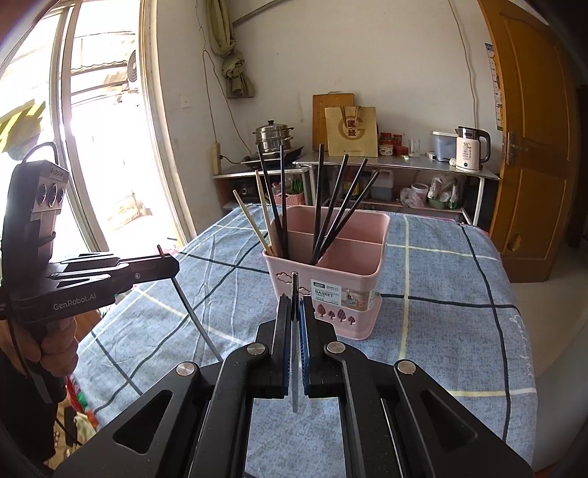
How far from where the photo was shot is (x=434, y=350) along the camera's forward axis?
226mm

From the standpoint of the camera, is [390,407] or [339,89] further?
[339,89]

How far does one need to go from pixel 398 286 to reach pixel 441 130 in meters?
1.423

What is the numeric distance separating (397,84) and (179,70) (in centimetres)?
145.6

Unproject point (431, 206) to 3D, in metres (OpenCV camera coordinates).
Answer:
(0.929, -0.274, 1.290)

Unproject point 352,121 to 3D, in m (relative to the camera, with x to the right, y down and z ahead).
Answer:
(0.358, -0.741, 1.156)

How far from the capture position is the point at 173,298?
1.281ft

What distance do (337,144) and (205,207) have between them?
99.8 cm

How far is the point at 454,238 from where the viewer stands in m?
0.428

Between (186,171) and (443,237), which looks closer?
(443,237)

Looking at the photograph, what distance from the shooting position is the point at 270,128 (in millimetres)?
1336

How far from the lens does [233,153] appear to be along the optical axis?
64.62 inches

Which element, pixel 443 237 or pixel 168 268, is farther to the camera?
pixel 443 237

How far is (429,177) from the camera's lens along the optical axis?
4.267 feet

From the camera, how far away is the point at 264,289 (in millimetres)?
389

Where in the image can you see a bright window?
(99, 121)

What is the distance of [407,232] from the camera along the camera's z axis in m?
0.476

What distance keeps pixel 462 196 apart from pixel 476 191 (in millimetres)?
201
